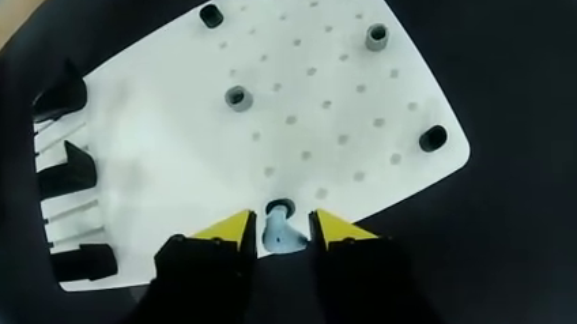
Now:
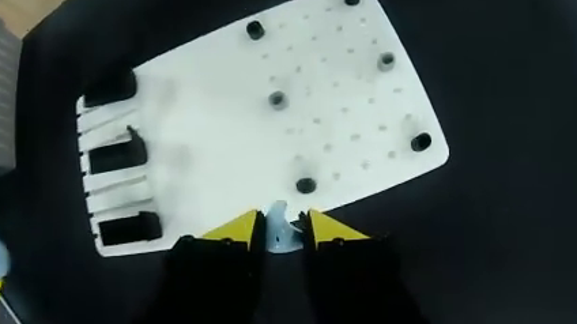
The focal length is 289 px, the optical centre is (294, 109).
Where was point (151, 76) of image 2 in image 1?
[102, 82]
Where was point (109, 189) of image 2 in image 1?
[63, 216]
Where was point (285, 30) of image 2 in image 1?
[247, 13]
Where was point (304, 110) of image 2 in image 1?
[273, 109]
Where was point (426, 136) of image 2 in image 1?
[439, 131]
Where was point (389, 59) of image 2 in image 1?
[381, 33]
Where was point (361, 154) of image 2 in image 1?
[353, 161]
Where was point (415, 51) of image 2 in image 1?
[413, 23]
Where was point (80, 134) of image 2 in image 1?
[38, 153]
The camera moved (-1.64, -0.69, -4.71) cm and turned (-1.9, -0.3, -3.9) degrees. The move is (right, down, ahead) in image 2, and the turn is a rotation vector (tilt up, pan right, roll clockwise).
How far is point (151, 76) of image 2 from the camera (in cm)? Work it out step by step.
Match in image 1: (102, 82)
Lens distortion: too large to triangulate
Depth by eye ≈ 22.5 cm
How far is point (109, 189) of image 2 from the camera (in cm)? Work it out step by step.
Match in image 1: (63, 216)
Lens distortion: too large to triangulate
Depth by eye ≈ 20.5 cm
